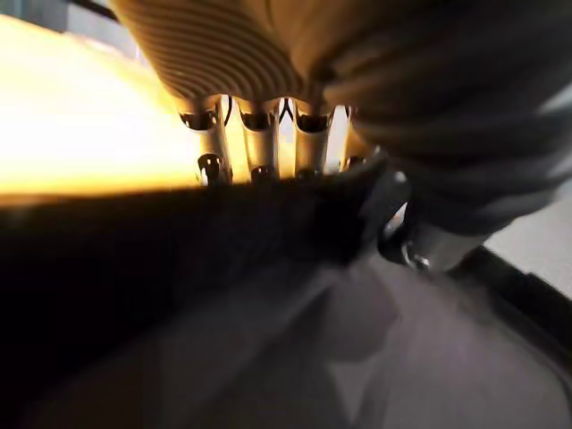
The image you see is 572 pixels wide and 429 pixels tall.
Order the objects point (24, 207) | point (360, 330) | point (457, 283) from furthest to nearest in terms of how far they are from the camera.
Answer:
point (457, 283) > point (360, 330) > point (24, 207)

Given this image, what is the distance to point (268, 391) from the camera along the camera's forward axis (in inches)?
2.75

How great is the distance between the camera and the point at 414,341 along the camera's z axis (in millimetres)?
106

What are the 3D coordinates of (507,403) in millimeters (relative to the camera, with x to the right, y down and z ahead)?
(85, 72, 106)

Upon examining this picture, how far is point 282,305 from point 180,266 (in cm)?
3.4

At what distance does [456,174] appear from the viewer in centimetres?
4.9

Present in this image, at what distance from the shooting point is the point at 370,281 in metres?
0.114

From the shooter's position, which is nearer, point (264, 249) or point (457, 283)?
point (264, 249)

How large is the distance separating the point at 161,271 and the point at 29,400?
0.120 feet

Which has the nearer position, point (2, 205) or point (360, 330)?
point (2, 205)

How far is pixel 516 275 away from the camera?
176mm

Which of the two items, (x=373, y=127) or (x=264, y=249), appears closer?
(x=373, y=127)

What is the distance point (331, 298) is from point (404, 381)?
36 mm

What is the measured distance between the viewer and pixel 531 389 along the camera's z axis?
116mm

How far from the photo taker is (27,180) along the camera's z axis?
114 millimetres

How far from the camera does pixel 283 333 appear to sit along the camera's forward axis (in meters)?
0.083

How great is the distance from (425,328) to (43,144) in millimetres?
203

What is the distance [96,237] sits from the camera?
0.248 ft

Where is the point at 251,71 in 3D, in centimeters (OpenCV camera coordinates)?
(-0.9, -3.4, 6.1)

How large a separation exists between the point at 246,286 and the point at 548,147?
0.079 m

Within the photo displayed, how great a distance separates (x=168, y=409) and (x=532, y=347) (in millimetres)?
168

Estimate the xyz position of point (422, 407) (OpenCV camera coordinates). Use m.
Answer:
(0.043, 0.061, 0.089)

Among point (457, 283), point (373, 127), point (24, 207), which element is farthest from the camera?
point (457, 283)
